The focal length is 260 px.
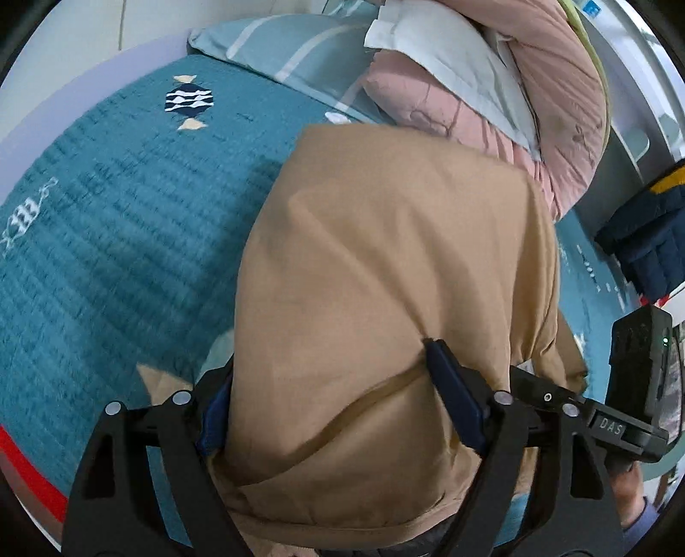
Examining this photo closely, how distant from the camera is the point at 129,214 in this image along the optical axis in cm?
15.1

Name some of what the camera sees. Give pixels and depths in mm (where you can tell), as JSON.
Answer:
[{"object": "pink quilt", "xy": [557, 107]}, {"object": "large tan garment", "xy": [385, 266], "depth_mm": 99}, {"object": "teal bedspread", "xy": [107, 240]}, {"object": "striped light-blue pillow", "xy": [291, 47]}]

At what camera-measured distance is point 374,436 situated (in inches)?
3.23

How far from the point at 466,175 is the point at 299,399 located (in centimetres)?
13.0

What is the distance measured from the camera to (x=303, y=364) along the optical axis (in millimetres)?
82

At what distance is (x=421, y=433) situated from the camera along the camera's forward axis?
0.09 meters

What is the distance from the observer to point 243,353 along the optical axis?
0.08 metres

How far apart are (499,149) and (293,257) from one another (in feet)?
1.25

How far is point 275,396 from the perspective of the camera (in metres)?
0.08

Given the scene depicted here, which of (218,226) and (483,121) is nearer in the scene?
(218,226)

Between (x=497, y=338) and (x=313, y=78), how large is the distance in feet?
1.31

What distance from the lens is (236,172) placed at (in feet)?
0.68

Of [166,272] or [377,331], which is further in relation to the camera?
[166,272]

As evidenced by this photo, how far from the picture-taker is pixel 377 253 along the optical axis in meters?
0.10

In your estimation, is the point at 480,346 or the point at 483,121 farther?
the point at 483,121

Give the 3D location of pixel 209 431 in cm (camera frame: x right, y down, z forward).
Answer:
(-4.0, 4.6, 6.1)

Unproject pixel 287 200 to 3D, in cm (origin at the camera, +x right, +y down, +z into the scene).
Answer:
(-2.1, -3.0, 9.9)

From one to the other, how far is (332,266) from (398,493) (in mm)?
92
